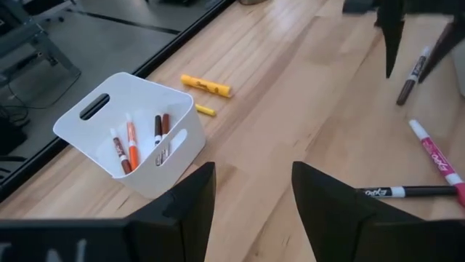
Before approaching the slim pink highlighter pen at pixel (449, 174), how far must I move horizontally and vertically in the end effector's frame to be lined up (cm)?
The gripper should go 22.1 cm right and 7.2 cm down.
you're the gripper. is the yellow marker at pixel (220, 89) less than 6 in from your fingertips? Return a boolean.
false
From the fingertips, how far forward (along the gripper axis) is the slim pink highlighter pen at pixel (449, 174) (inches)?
5.0 in.
